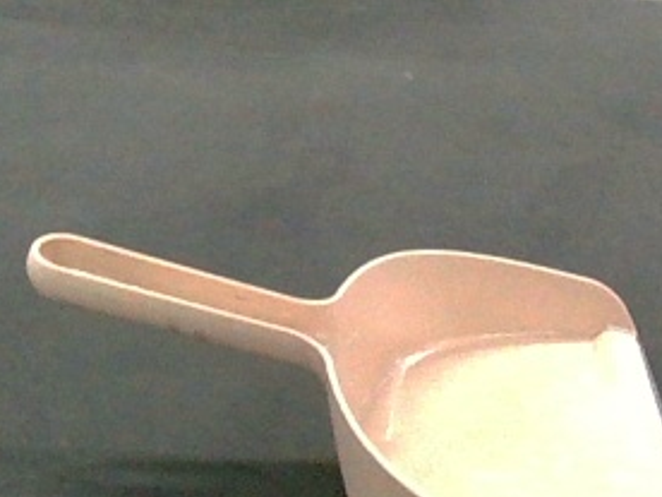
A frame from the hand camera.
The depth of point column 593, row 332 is fifty-one centimetres.
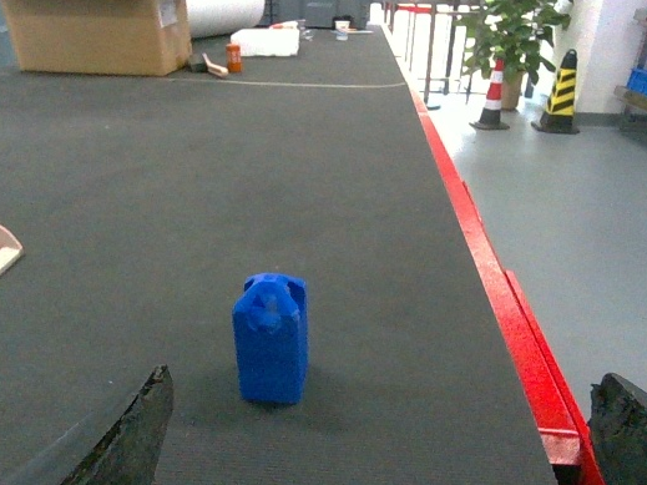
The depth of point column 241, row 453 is thirty-three centimetres.
